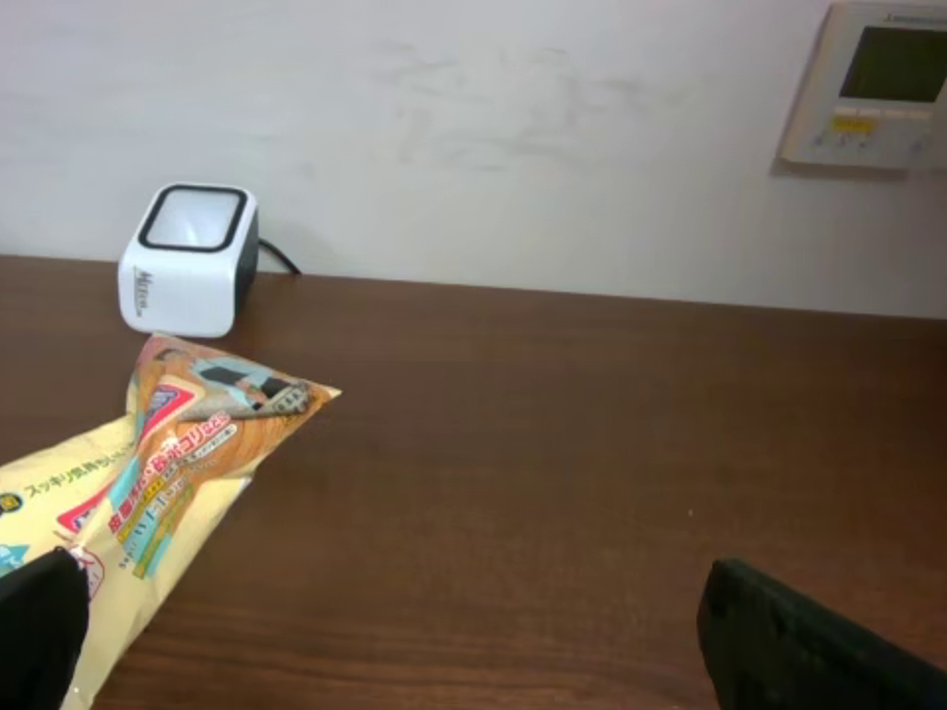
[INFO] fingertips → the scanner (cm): 42.6
